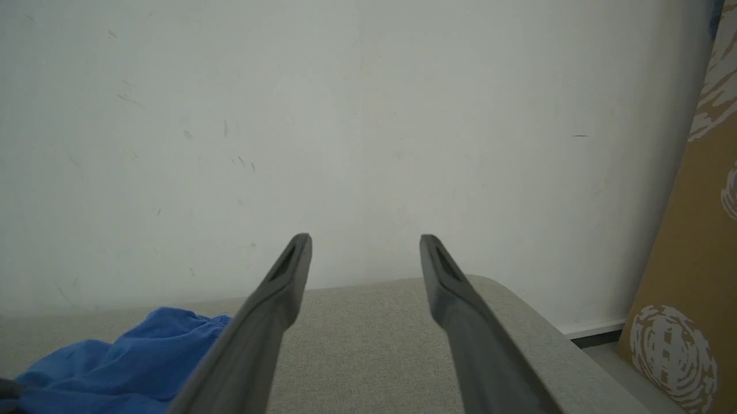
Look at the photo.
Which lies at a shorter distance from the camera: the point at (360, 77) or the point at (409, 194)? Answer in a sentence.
Pretty sure it's the point at (360, 77).

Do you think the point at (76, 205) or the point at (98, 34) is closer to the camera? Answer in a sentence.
The point at (98, 34) sits closer.

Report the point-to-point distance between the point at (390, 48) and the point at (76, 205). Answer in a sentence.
My estimate is 614 mm.

